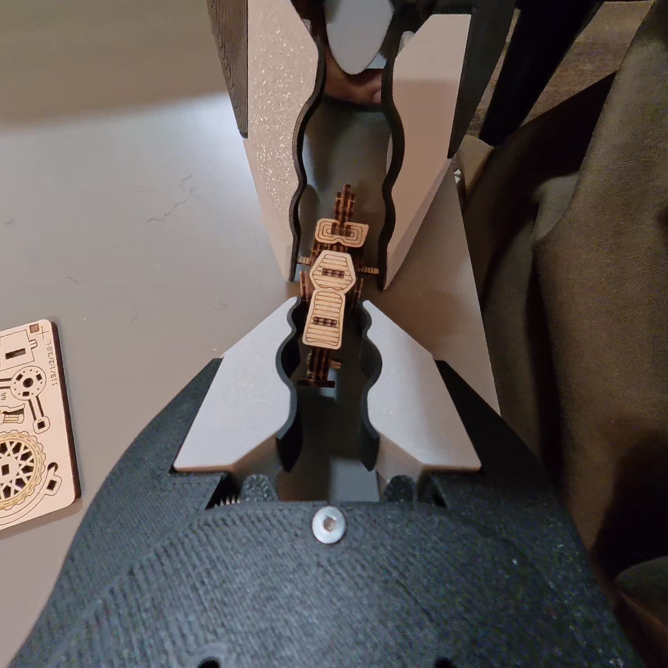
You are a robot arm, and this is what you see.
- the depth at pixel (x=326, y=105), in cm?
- 18.2 cm, roughly.
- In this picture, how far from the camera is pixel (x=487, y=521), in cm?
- Depth: 5.4 cm.
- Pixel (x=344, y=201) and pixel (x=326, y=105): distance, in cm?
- approx 10.2 cm
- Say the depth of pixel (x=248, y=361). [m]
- I'd say 0.095 m.
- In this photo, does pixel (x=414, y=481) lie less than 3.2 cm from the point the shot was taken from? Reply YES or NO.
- NO
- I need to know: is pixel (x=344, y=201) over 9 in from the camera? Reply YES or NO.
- NO
